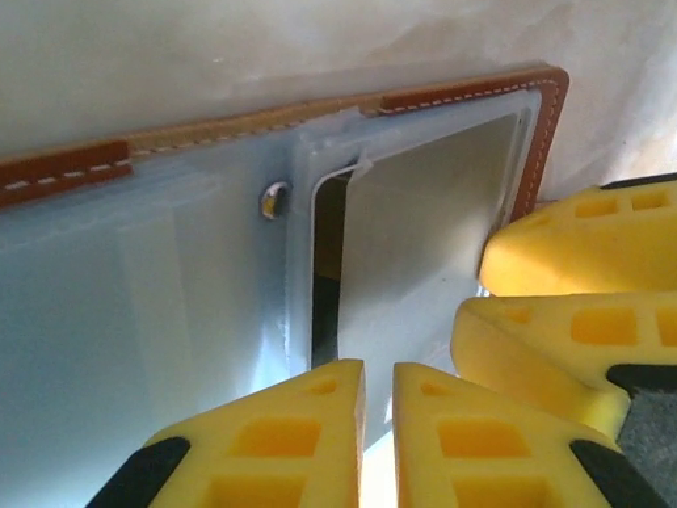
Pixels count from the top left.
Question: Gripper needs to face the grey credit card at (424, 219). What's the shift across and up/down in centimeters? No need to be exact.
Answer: right by 1 centimeter, up by 2 centimeters

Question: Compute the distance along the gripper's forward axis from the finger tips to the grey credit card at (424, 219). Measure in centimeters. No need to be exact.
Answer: 3 centimeters

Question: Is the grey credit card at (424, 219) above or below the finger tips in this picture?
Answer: above

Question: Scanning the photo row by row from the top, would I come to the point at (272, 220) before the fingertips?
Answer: yes

